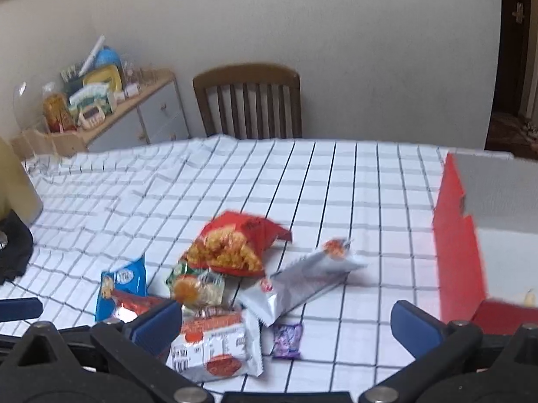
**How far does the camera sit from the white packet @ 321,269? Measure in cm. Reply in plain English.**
The white packet @ 321,269 lies at roughly 31.6 centimetres from the camera.

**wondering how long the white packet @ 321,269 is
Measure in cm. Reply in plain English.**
At full length, the white packet @ 321,269 measures close to 11.3 centimetres.

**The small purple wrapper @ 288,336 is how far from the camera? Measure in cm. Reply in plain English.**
In camera coordinates, the small purple wrapper @ 288,336 has a depth of 29.3 centimetres.

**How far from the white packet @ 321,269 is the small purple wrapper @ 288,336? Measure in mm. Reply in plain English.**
The direct distance between the small purple wrapper @ 288,336 and the white packet @ 321,269 works out to 73 millimetres.

